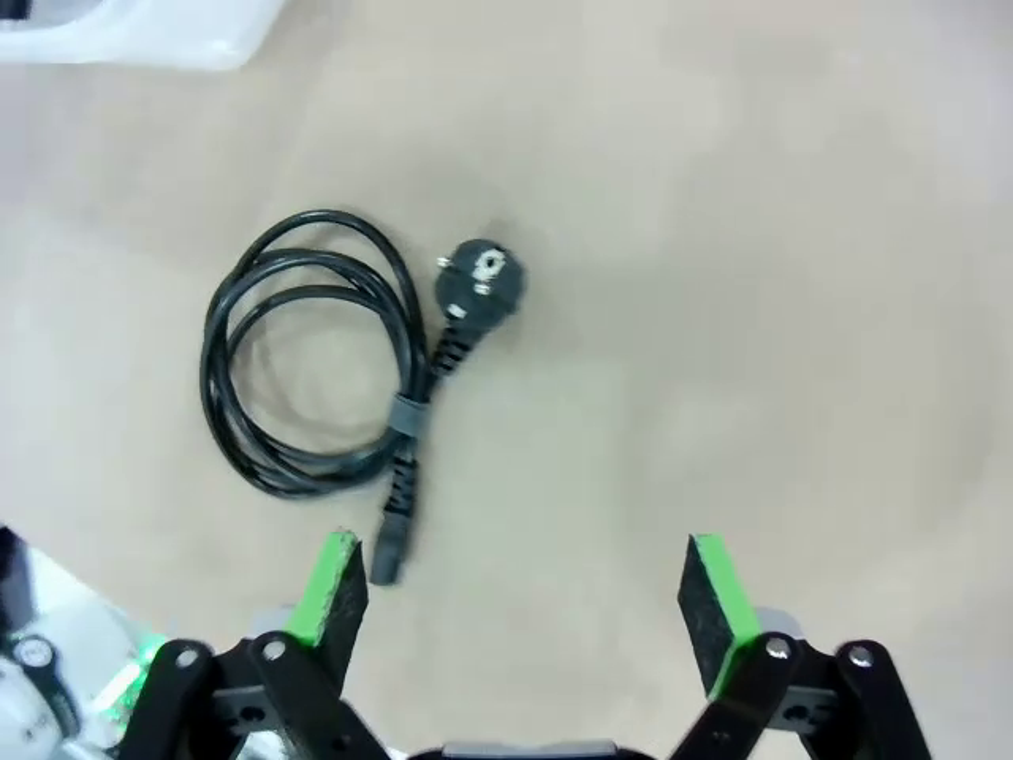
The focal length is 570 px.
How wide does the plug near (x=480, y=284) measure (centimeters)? About 3.5 centimeters.
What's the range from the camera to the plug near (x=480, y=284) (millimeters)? Around 220 millimeters.
